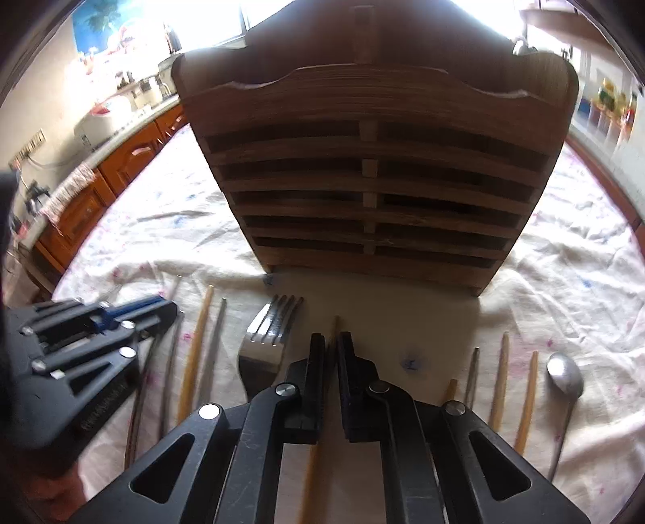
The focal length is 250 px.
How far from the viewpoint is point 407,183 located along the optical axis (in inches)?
3.36

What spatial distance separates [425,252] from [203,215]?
191 millimetres

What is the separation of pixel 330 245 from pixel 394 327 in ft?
0.18

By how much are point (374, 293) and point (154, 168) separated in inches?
16.80

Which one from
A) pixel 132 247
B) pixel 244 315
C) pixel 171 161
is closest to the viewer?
pixel 244 315

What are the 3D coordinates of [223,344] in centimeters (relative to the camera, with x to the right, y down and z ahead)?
(-6.1, 3.9, 13.2)

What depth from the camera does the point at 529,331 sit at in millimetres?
111

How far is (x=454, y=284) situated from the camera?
13.6 centimetres

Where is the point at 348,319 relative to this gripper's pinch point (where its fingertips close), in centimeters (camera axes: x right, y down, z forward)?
(1.0, -1.3, 0.4)

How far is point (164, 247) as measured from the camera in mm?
190

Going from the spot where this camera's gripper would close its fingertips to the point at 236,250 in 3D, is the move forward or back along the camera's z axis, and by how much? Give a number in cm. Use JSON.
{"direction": "forward", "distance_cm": 4.4}

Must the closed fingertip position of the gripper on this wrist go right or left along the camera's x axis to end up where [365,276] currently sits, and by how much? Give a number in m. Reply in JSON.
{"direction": "right", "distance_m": 0.021}

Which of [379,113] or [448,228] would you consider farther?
[448,228]

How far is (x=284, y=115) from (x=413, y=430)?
106 millimetres

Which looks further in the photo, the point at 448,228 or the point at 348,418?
the point at 448,228

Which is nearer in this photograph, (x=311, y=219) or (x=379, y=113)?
(x=379, y=113)

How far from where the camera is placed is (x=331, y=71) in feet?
0.18

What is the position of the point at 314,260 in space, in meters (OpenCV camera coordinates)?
(-0.008, -0.009, 0.140)

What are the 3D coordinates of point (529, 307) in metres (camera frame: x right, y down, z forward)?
(0.129, 0.020, 0.119)

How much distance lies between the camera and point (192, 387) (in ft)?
0.39

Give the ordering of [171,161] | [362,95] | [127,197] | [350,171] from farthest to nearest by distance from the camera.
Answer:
[171,161] > [127,197] > [350,171] > [362,95]

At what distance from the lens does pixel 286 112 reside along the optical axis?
70 millimetres

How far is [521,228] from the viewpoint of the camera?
0.277ft

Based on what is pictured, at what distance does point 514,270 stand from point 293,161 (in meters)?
0.15

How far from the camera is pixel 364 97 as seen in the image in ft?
0.20

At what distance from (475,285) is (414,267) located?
4.1 centimetres

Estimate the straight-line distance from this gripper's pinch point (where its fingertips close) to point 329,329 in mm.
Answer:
8
